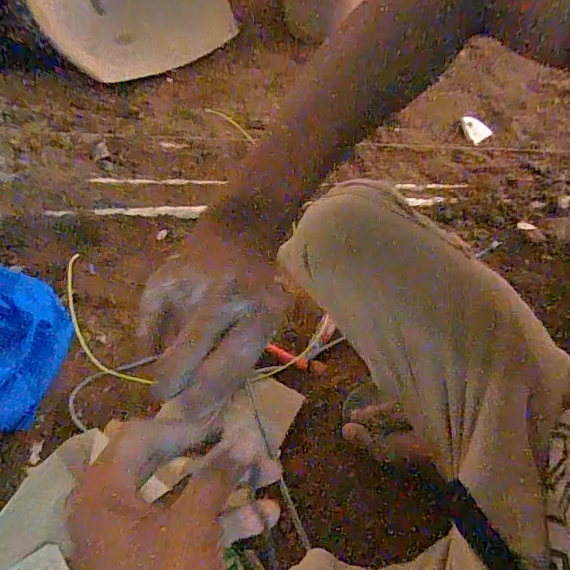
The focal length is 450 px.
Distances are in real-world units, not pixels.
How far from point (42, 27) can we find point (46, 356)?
2.389 feet

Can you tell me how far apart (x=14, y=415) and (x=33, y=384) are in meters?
0.05

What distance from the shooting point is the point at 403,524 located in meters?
0.37

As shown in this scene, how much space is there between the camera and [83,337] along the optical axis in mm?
681

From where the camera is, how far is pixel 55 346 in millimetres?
673

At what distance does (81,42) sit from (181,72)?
20.7cm

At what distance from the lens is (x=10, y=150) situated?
86.2cm

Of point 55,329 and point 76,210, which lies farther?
point 76,210

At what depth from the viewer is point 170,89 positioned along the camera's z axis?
1025 mm

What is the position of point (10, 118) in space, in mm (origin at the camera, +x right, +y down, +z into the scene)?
(-561, -334, 931)

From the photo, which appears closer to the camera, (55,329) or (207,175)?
(55,329)

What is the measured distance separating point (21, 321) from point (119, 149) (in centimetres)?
45.5

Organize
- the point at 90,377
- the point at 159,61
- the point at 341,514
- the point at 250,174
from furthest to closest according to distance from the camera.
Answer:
the point at 159,61 > the point at 250,174 > the point at 90,377 > the point at 341,514

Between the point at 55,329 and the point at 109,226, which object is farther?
the point at 109,226

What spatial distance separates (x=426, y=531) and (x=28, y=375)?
56.8 cm

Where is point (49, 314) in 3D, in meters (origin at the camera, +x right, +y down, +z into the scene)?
(-0.367, 0.049, 0.686)

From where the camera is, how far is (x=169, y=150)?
0.95 meters

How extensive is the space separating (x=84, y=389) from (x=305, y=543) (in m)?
0.42

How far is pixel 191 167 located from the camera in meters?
0.94

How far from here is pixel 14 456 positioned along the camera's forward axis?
577mm

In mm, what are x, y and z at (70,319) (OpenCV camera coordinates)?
(-344, 58, 705)

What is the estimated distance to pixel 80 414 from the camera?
62.0 centimetres

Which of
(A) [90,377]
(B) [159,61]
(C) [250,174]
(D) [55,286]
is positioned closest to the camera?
(A) [90,377]
